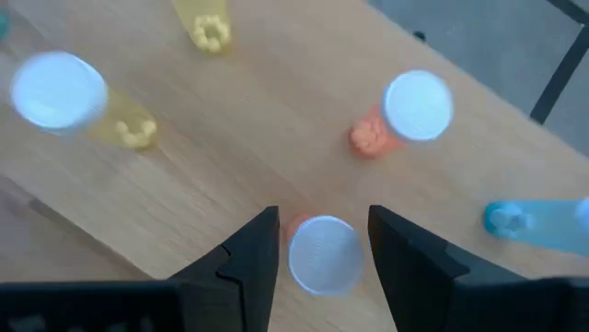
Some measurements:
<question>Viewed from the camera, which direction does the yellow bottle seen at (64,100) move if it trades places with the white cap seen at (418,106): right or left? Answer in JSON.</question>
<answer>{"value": "right"}</answer>
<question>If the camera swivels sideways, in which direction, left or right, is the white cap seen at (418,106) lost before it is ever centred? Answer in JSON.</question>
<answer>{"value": "left"}</answer>
